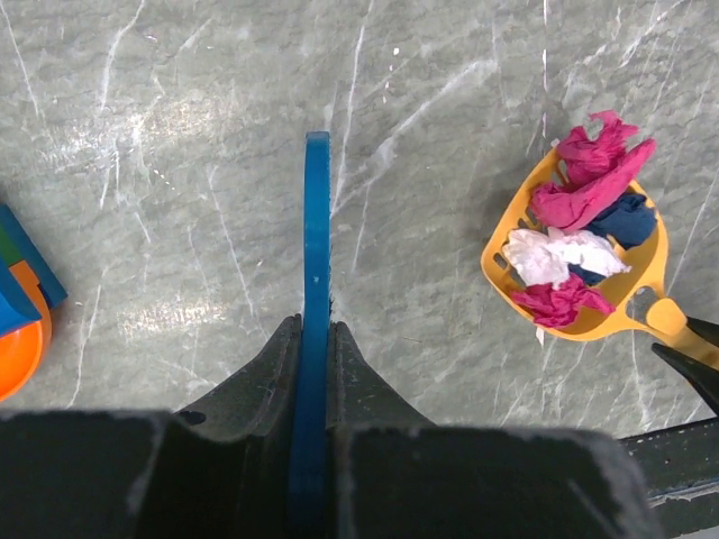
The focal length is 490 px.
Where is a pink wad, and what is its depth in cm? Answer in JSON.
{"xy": [566, 204], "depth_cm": 27.6}
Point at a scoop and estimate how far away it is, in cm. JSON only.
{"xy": [593, 326], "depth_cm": 31.1}
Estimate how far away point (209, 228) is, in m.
0.30
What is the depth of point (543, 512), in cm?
3.2
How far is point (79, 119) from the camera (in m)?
0.28
